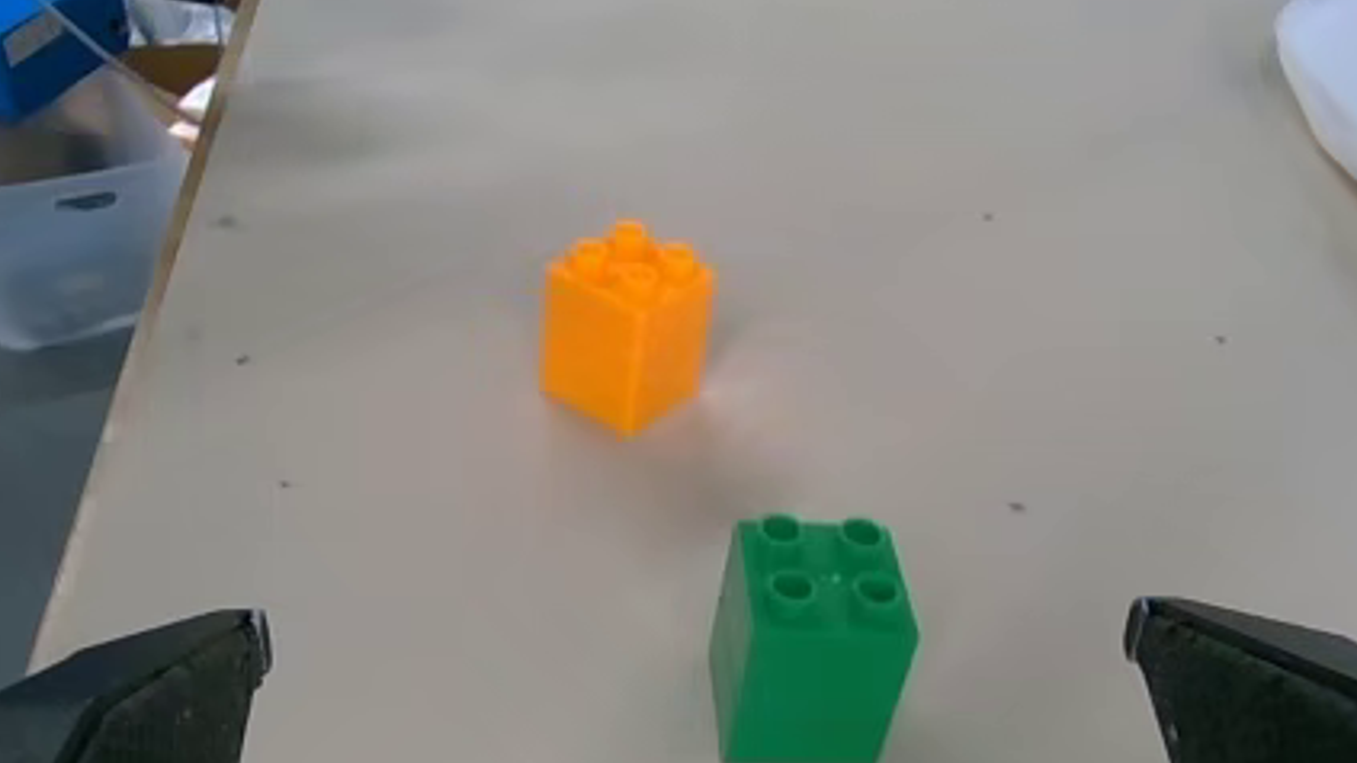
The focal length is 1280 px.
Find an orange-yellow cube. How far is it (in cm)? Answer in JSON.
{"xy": [627, 302], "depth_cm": 30.2}
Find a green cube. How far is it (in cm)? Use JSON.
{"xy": [813, 639], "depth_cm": 22.5}
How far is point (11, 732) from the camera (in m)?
0.073
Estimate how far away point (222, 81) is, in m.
0.456
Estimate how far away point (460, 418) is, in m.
0.320
